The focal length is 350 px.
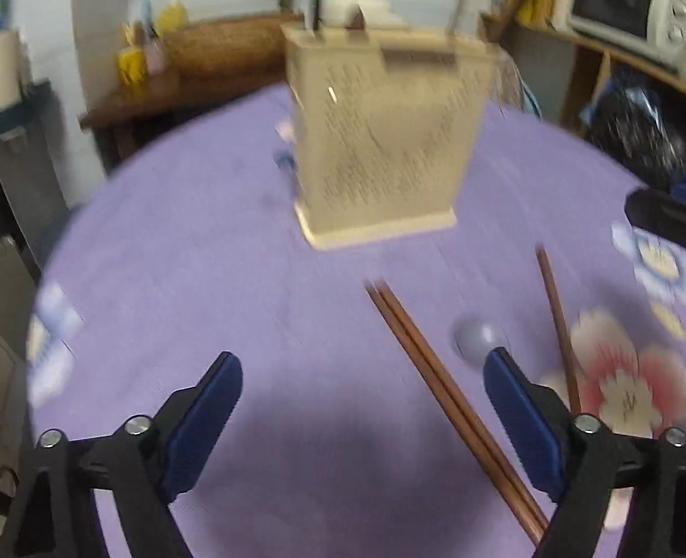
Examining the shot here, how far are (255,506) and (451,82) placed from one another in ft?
0.886

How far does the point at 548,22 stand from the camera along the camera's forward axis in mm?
714

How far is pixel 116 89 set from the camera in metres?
0.754

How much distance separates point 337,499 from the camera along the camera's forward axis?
147 mm

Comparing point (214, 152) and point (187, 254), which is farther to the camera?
point (214, 152)

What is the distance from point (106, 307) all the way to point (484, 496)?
27.4 cm

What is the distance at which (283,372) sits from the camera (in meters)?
0.196

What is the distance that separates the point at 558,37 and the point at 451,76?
47.04 inches

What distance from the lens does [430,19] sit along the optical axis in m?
1.002

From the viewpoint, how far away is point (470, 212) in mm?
313

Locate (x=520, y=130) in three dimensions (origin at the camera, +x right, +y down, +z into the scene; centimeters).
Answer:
(28.3, -23.7, 47.2)

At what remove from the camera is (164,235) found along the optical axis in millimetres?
277

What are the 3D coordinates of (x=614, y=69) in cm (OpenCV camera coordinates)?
(69.9, -53.5, 57.2)

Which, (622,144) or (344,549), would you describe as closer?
(344,549)

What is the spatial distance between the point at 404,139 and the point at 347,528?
23.2cm

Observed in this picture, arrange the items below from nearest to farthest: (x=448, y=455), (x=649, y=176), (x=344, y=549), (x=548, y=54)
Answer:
(x=344, y=549)
(x=448, y=455)
(x=649, y=176)
(x=548, y=54)

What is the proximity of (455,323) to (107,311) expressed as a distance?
0.250 m

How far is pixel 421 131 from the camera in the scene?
21.7 centimetres

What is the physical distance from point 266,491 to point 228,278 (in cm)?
15.0

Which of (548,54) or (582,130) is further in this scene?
(548,54)

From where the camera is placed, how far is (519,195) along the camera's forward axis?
0.340 meters

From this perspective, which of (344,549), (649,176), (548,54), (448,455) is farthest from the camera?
(548,54)

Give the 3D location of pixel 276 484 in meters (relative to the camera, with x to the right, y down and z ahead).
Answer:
(-0.034, 0.103, 0.151)
